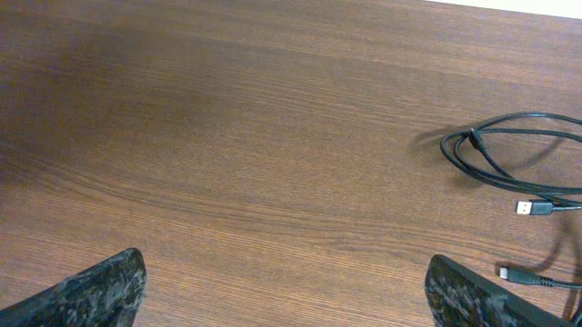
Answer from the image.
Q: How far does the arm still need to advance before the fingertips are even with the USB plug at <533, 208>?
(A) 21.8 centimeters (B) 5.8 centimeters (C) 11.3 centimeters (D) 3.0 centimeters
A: A
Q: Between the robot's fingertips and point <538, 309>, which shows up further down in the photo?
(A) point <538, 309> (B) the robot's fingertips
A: A
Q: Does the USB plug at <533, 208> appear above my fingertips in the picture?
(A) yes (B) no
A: A
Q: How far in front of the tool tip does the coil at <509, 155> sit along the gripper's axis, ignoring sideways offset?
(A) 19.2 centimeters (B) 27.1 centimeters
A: B
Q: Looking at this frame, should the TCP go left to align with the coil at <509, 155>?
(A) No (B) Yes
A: A
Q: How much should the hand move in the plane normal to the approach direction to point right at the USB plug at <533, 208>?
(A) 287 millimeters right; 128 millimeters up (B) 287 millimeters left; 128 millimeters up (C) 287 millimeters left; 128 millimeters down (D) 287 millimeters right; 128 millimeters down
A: D
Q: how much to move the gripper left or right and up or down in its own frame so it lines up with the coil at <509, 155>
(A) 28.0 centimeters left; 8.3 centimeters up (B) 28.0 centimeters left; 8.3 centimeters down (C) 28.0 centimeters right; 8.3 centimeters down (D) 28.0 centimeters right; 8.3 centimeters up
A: C
